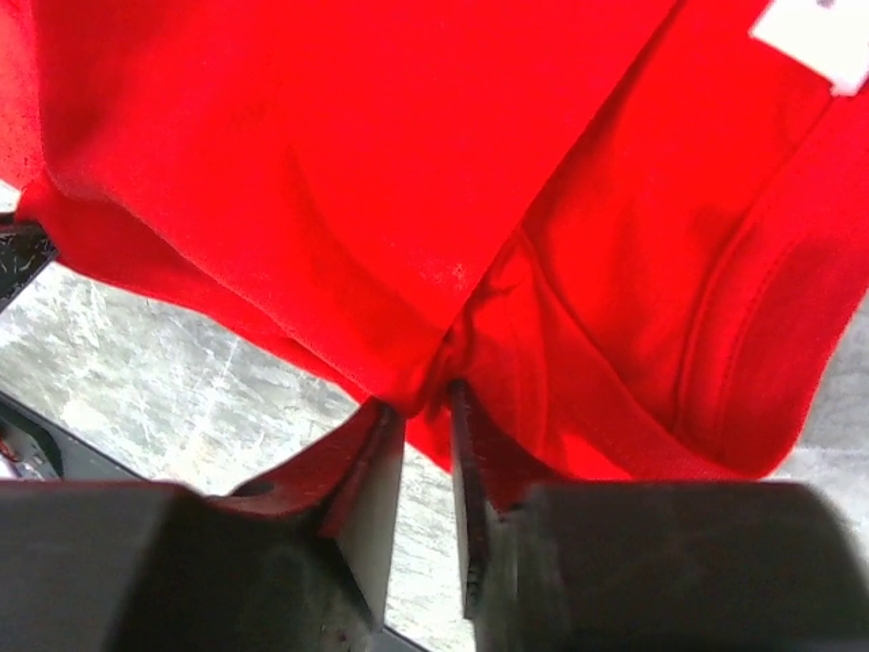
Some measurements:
If the robot's rightward approach in the camera view was meant to end in line with the white tag located at (819, 33), which error did it make, stopped short or overshot? stopped short
If the camera had to face the white tag located at (819, 33) squarely, which way would it rotate, left or right? right
